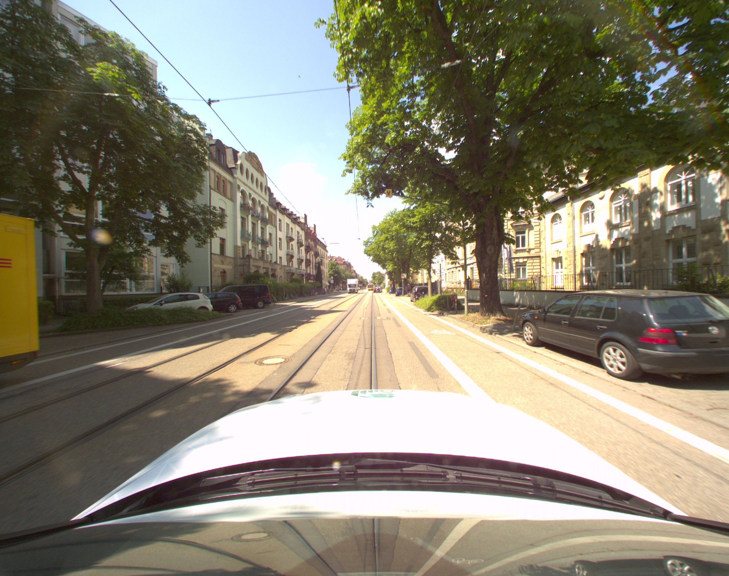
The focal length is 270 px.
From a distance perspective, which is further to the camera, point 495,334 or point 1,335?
point 495,334

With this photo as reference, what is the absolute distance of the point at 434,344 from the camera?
24.1ft

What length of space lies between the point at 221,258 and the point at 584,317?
33.4 metres

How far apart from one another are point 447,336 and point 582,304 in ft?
12.4

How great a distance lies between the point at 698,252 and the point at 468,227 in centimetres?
1068

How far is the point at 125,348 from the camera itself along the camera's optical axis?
770cm

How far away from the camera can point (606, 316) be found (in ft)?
16.4

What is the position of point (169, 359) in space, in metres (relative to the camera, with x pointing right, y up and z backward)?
(-4.43, -1.60, -6.04)

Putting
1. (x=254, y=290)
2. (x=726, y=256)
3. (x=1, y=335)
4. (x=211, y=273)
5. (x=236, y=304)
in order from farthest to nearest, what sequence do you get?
(x=211, y=273)
(x=254, y=290)
(x=236, y=304)
(x=726, y=256)
(x=1, y=335)

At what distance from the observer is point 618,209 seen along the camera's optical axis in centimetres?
1697

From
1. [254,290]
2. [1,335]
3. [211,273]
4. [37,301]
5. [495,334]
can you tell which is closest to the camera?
[1,335]

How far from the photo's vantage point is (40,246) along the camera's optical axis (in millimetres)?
4848

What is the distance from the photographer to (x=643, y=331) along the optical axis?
4.22m

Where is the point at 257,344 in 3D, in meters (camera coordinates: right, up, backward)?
(-3.13, -1.59, -7.60)

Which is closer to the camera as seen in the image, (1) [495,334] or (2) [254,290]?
(1) [495,334]

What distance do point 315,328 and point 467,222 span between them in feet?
25.3

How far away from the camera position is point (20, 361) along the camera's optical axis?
4547 mm

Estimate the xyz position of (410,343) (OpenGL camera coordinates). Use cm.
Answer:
(111, -152, -741)

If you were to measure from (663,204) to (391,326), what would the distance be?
15630 millimetres

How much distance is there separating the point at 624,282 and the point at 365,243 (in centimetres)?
4522

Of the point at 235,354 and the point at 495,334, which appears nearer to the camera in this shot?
the point at 235,354

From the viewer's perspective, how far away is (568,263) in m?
20.7

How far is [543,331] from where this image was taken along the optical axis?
21.3ft
